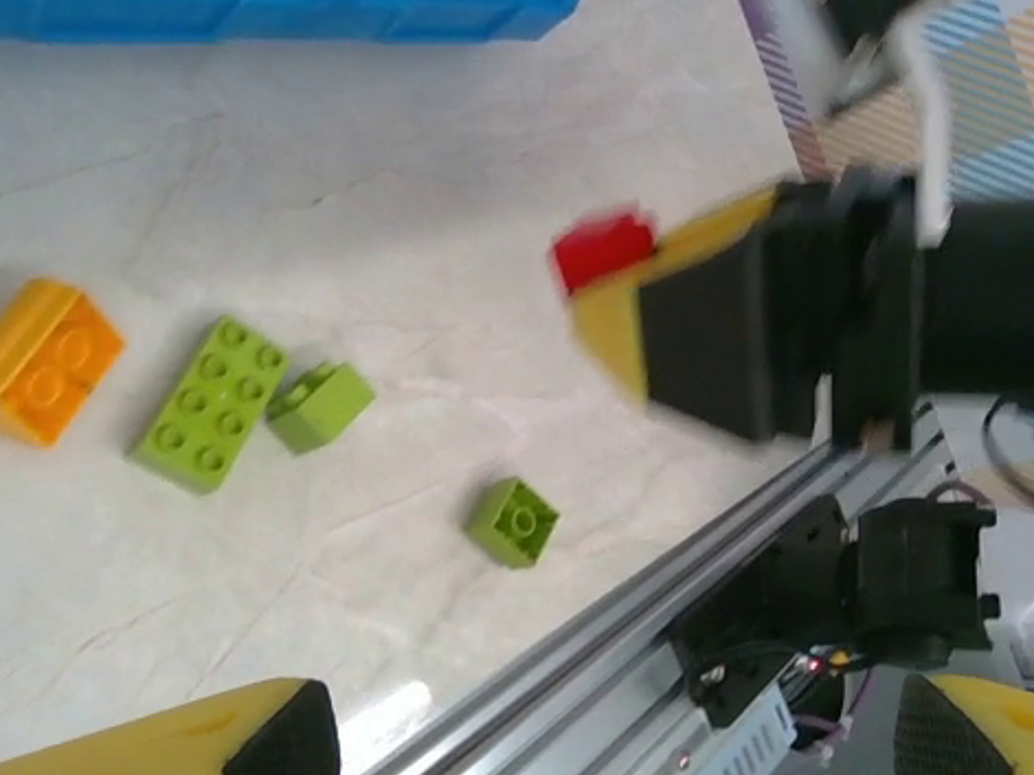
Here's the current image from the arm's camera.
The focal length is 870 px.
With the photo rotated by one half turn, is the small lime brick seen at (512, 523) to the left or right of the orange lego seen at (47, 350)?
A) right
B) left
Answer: B) left
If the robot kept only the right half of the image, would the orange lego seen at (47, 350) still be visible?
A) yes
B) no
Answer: B) no
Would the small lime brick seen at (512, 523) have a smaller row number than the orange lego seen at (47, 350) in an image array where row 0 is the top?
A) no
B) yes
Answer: A) no
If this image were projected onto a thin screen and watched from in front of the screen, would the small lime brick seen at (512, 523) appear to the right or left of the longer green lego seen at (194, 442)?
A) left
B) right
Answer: B) right
